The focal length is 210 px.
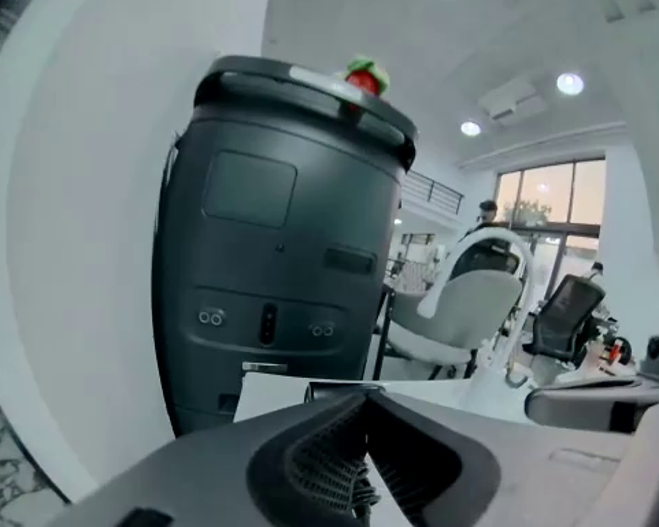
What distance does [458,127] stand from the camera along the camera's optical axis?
4.517m

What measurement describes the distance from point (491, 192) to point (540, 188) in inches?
64.14

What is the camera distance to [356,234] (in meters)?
0.439

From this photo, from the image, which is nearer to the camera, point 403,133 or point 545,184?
point 403,133

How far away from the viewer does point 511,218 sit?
4.427m

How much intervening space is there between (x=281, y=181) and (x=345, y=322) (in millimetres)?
327

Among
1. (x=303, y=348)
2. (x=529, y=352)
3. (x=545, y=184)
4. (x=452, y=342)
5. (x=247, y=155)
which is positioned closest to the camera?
(x=247, y=155)

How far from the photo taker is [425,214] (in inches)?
230.98

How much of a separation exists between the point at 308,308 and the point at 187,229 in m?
0.286

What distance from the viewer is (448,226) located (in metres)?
5.939

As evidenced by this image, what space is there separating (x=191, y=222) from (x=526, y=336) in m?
1.891

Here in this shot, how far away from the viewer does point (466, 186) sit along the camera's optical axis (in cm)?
572.2

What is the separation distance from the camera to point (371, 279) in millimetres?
471

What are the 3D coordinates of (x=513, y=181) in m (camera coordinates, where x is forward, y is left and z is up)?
(4.471, -5.210, 2.622)

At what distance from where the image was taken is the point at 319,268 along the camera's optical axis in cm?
42.6

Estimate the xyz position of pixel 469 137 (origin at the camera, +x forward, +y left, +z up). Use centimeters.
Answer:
(465.0, -377.7, 375.8)

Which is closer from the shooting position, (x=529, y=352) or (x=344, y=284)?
(x=344, y=284)

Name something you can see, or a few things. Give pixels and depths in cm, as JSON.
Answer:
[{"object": "dark grey bin", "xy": [281, 238], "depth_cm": 40.1}]
